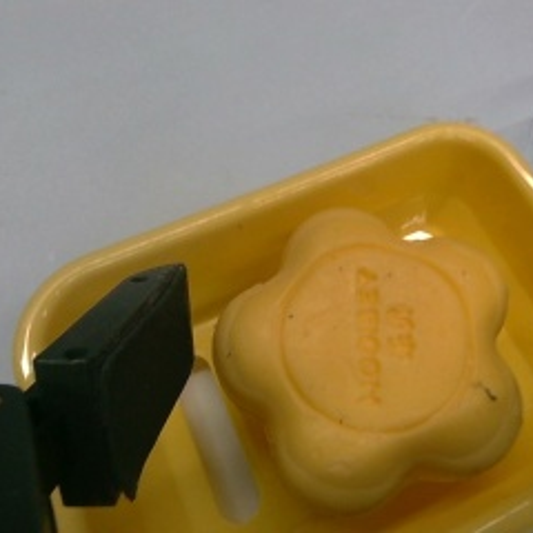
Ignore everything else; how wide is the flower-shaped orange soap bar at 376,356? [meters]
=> 0.058 meters
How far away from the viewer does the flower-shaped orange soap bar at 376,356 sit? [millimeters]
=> 92 millimeters
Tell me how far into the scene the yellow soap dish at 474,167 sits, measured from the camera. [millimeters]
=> 129 millimeters
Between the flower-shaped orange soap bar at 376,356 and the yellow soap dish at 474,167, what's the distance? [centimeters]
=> 6.5 centimeters
